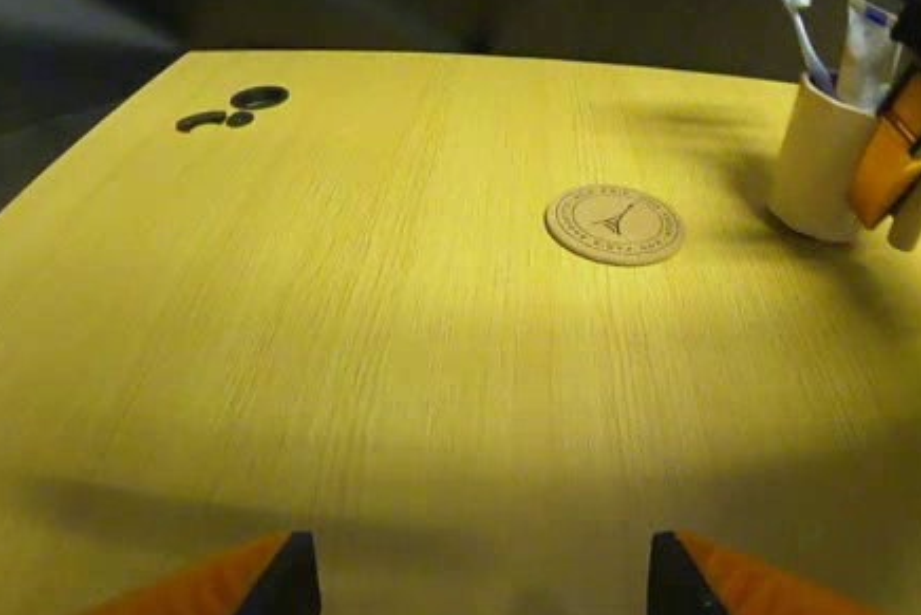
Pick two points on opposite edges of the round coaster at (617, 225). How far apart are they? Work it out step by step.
Actual size ~ 8.9 cm
Edge pixels: (546, 225), (683, 225)
Apparent size = 683 - 546 = 137 px
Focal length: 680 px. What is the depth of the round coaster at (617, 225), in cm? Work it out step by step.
Distance from the camera = focal length * actual size / apparent size = 680 * 8.9 / 137 = 44.2 cm
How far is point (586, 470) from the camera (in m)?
0.264
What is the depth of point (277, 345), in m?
0.314
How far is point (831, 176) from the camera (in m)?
0.383
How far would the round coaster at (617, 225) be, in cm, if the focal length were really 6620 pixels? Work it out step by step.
Distance from the camera = focal length * actual size / apparent size = 6620 * 8.9 / 137 = 430.1 cm
